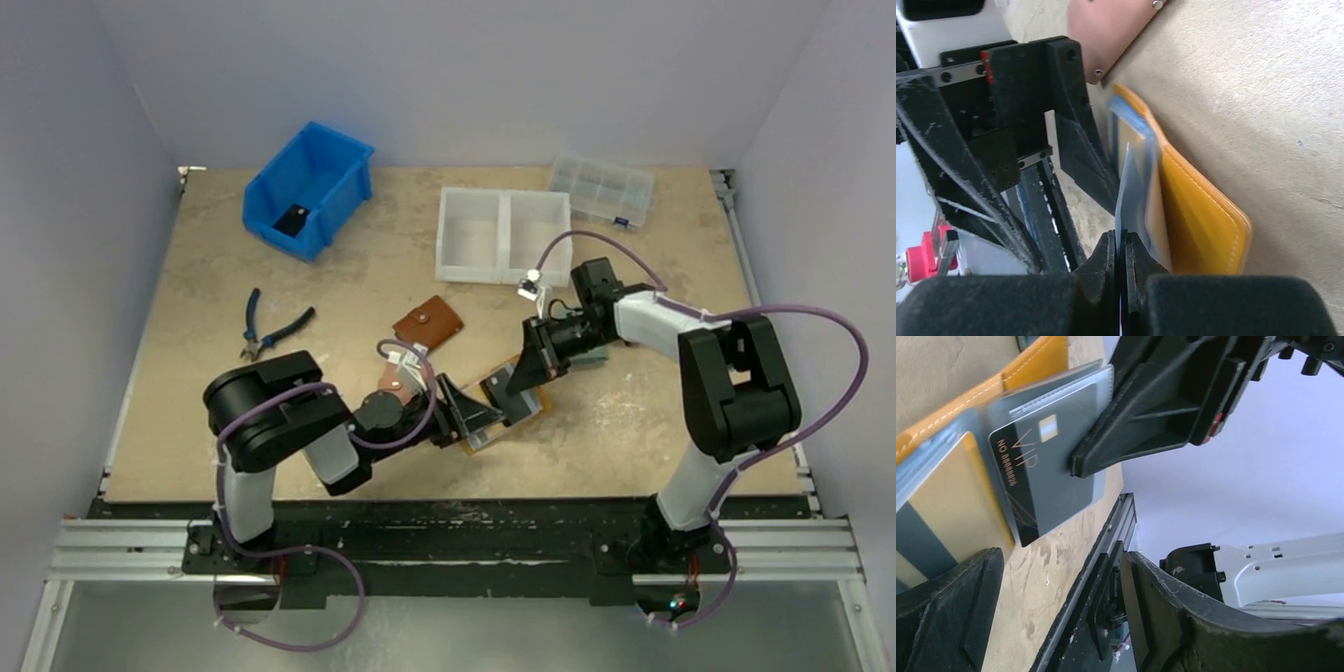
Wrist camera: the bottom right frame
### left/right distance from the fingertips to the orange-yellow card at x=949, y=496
Left by 3.9 cm

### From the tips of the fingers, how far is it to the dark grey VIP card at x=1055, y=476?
3.9 cm

